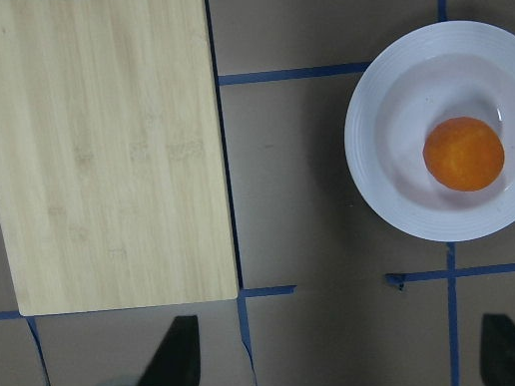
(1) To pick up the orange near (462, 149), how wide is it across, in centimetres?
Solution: 7.3cm
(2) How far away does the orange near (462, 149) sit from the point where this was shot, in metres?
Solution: 0.430m
